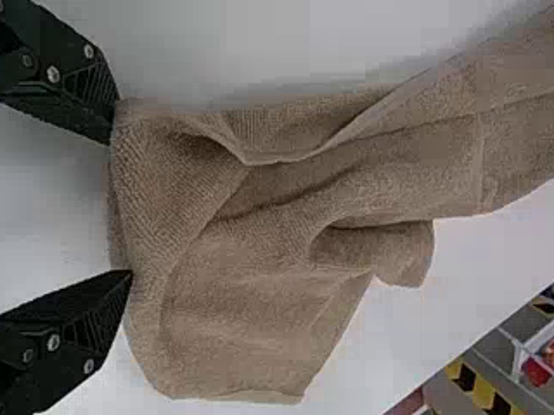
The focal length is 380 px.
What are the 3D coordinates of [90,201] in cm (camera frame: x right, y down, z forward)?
(-10.3, -0.3, 20.4)

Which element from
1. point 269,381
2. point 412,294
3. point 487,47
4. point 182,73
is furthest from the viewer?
point 412,294

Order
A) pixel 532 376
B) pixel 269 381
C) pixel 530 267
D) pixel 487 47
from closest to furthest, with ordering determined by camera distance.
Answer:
pixel 487 47
pixel 269 381
pixel 530 267
pixel 532 376

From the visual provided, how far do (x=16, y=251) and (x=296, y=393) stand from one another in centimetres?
26.2

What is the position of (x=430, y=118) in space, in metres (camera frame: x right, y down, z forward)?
(0.108, -0.063, 0.267)

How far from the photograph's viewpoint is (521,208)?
1.376 ft

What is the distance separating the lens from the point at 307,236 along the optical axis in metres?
0.243

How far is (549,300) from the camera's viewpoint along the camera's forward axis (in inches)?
84.99

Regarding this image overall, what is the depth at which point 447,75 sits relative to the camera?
10.36 inches

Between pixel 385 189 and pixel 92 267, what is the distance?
19.1cm

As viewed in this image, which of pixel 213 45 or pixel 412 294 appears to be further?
pixel 412 294

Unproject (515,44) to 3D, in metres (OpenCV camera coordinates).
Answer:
(0.179, -0.123, 0.285)

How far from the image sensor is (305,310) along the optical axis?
29.2cm

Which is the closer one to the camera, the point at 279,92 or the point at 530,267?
the point at 279,92

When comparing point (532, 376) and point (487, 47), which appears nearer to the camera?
point (487, 47)

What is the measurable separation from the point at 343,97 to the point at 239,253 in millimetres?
117

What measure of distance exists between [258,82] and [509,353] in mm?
2230

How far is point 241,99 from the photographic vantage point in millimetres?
215

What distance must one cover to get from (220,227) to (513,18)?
0.271m

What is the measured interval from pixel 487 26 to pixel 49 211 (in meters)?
0.320

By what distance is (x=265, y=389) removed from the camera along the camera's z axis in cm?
31.7

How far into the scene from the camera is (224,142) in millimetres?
195

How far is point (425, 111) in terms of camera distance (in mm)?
261
